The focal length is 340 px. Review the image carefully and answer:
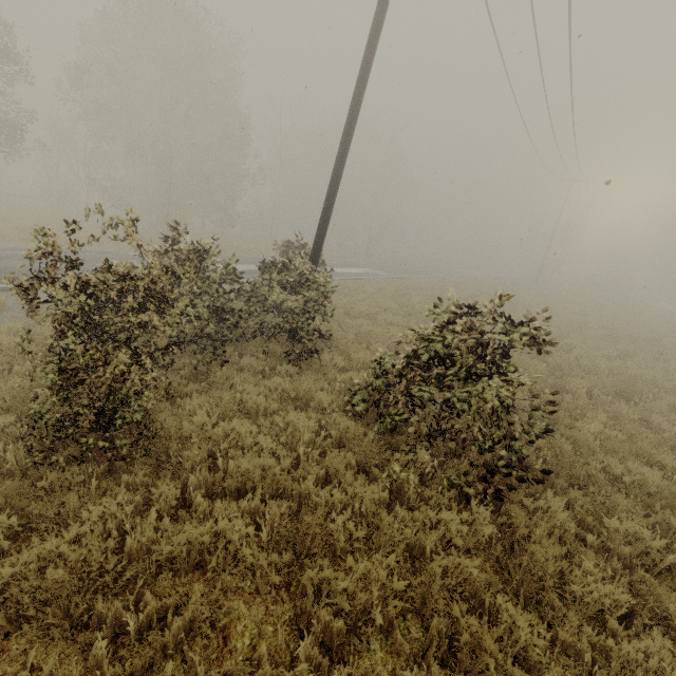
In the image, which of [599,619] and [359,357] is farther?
[359,357]

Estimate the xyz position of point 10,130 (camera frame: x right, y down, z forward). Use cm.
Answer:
(-1716, -1086, 1769)

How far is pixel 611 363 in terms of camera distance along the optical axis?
12344 mm

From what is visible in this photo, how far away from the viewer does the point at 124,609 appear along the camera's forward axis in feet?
9.40

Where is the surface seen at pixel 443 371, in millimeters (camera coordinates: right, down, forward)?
(1436, 455, 4617)

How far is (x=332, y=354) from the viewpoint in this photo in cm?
913

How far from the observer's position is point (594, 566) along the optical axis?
4457 millimetres

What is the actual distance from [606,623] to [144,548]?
5.00m

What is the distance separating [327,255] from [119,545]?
32.7 m

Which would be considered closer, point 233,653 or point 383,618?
point 233,653

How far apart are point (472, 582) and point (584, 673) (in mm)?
1123

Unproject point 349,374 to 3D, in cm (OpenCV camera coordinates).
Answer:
(25, 81, 747)

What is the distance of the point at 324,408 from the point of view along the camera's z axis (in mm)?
6848

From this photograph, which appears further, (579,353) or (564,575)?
(579,353)

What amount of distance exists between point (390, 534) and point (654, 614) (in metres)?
3.00

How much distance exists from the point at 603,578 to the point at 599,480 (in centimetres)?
172

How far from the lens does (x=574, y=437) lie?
6.62 m

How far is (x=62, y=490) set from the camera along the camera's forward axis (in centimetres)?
411

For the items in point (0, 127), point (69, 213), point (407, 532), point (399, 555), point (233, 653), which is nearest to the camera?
point (233, 653)

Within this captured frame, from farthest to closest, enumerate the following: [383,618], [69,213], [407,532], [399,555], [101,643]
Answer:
1. [69,213]
2. [407,532]
3. [399,555]
4. [383,618]
5. [101,643]

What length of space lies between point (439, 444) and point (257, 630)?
136 inches

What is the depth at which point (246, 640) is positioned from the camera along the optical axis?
3074 millimetres
